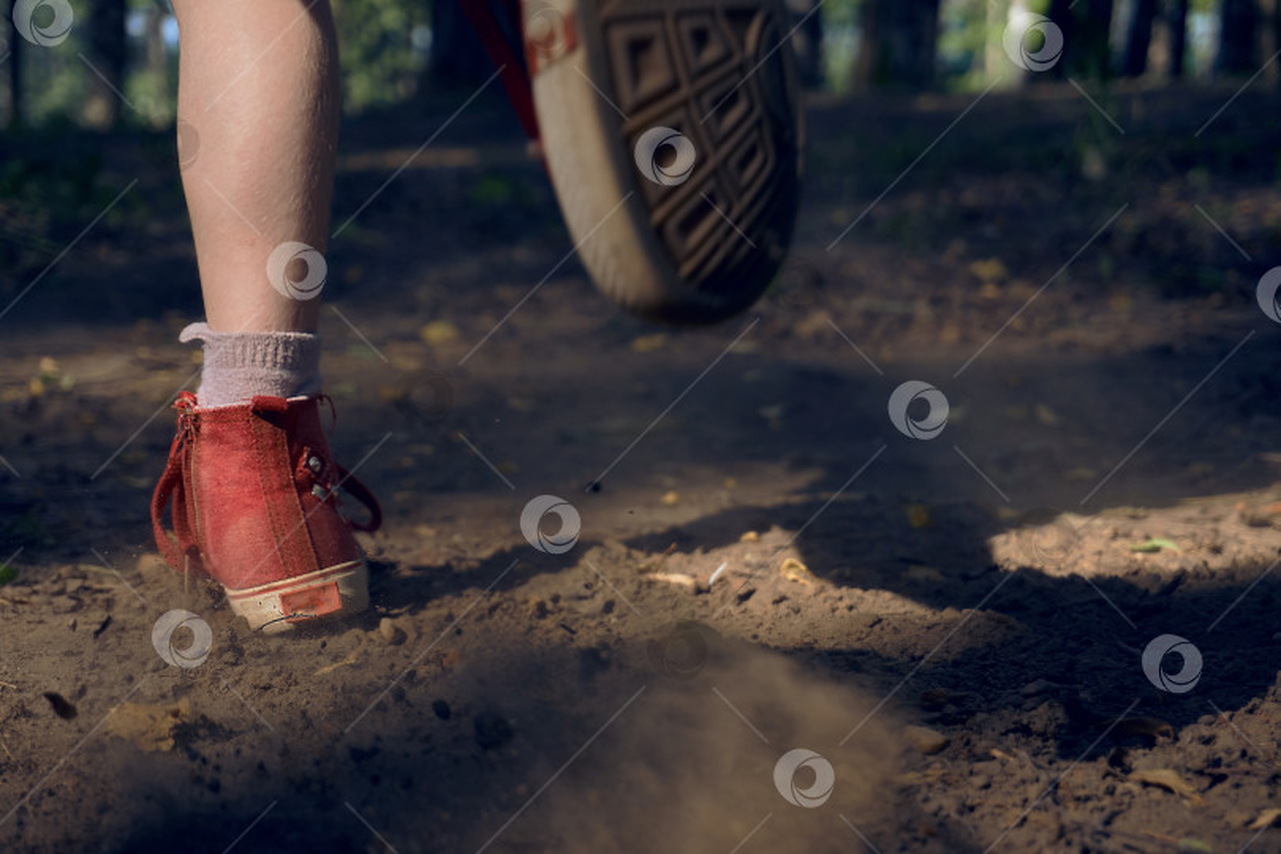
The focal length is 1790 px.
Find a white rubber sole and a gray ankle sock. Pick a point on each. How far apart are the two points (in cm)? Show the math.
White rubber sole: pixel (302, 598), depth: about 87.4 cm
Gray ankle sock: pixel (255, 364), depth: about 86.4 cm
Difference across the image: about 11.6 cm
Depth difference = 87.4 - 86.4 = 1.0 cm
Distance = sqrt(difference across the image^2 + depth difference^2) = sqrt(11.6^2 + 1.0^2) = 11.6 cm
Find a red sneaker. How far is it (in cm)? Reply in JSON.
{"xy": [263, 510], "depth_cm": 87.5}
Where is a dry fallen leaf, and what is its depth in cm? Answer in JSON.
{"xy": [149, 723], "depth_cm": 78.6}
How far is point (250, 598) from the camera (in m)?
0.873
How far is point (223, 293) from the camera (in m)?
0.861
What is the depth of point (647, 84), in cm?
82.9
